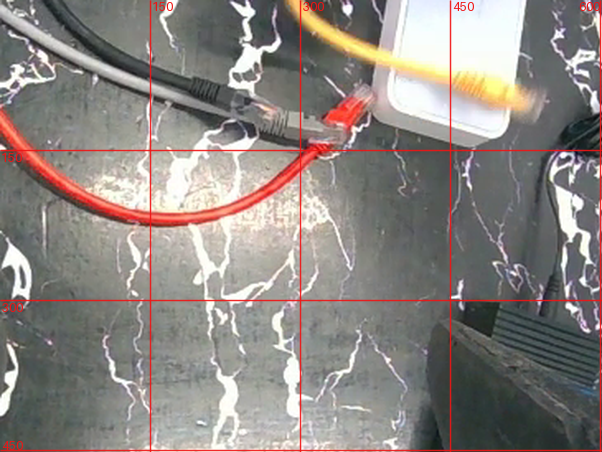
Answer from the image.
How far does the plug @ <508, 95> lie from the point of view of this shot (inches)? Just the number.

15.2

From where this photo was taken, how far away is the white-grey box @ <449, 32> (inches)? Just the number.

14.9

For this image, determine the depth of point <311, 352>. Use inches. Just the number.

14.1

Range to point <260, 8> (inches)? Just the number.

14.7

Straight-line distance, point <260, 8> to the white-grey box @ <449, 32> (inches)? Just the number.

3.9

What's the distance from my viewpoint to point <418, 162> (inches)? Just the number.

15.4

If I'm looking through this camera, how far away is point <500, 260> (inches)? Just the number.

15.7

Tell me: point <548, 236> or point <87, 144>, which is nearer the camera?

point <87, 144>

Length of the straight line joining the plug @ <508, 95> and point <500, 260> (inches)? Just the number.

3.4

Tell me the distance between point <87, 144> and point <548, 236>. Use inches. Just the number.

10.0

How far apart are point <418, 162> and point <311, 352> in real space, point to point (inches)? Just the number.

4.6

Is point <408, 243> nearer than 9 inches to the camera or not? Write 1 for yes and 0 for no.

0

